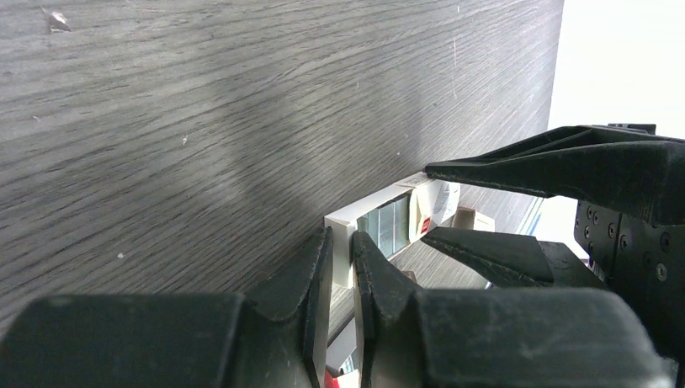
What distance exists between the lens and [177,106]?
0.307 ft

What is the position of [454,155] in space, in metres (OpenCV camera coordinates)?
(0.080, -0.028, 0.259)

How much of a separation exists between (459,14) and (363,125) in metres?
0.12

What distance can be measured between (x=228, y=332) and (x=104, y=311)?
0.01m

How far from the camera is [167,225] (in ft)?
0.32

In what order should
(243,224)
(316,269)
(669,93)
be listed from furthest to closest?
(669,93)
(243,224)
(316,269)

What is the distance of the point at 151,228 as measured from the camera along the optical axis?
94mm

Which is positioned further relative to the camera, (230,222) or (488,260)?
(488,260)

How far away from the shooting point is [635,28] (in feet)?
1.53

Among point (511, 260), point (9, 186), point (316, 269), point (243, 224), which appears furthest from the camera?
point (511, 260)

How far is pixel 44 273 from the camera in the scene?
0.08 meters

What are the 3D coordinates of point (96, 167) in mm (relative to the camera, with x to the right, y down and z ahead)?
(-55, -6, 81)

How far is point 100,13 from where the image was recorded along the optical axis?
77mm

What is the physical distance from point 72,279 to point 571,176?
15.4 cm

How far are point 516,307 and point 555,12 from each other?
54.9 centimetres

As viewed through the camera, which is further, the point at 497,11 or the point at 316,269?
the point at 497,11

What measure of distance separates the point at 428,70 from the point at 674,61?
46.8 centimetres

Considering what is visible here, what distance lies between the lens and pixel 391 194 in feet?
0.56

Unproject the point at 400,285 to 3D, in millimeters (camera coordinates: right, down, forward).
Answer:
(14, 22, 86)

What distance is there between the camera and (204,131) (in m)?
0.10

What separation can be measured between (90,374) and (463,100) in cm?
25.7

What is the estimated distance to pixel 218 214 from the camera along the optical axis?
4.32 inches
